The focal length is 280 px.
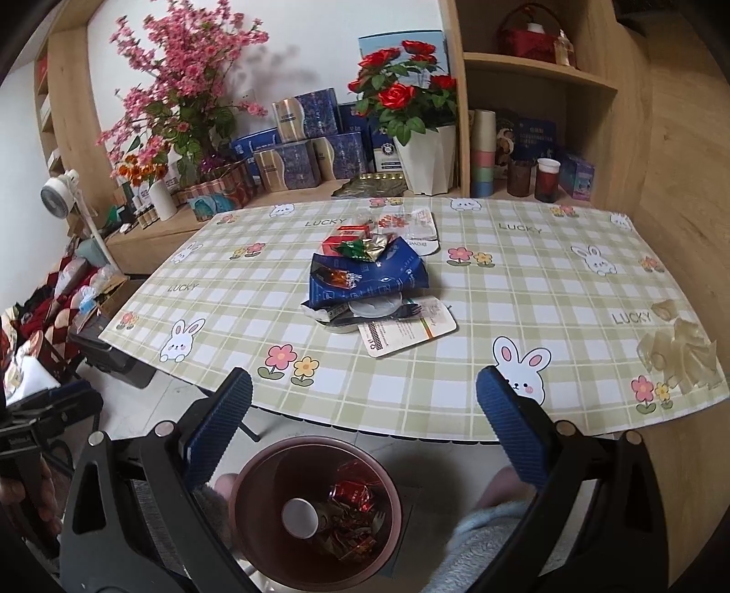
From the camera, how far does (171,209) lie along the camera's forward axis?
1.09 m

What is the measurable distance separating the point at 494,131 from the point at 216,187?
85.2 centimetres

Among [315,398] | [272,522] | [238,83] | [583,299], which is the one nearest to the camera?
[315,398]

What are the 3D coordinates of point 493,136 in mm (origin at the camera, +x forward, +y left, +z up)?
(567, -317, 386)

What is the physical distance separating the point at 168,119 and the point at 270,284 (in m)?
0.99

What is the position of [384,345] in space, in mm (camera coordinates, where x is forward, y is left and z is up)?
(312, -21, -60)

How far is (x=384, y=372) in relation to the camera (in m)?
0.30

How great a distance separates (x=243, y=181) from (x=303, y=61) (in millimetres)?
522

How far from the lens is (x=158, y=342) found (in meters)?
0.38

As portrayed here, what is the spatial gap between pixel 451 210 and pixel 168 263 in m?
0.71

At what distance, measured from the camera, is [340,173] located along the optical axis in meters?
0.91

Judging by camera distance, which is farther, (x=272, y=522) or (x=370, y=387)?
(x=272, y=522)

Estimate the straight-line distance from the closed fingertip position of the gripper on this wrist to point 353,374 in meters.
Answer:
0.18

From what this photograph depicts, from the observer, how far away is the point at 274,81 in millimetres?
836

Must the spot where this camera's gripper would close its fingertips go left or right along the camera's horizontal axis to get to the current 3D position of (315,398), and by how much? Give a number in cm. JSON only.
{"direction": "left", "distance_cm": 5.4}

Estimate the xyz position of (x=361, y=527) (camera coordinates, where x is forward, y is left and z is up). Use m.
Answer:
(0.398, 0.008, -0.448)

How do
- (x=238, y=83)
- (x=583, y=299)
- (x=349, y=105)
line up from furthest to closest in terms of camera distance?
1. (x=238, y=83)
2. (x=349, y=105)
3. (x=583, y=299)

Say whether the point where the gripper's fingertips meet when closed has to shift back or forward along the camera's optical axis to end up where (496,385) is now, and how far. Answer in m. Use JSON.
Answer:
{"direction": "back", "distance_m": 0.035}

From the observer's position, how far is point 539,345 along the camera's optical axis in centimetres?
28.6

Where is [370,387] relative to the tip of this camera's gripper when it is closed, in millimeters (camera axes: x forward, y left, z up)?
(158, -4, -65)

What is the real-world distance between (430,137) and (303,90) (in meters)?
0.62

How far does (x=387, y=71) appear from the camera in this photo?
485 millimetres

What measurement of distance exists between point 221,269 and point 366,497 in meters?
0.56

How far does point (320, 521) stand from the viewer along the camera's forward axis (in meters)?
0.37

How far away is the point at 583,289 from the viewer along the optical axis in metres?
0.34

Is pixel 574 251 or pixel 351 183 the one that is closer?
pixel 574 251

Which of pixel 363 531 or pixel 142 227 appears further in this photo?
pixel 142 227
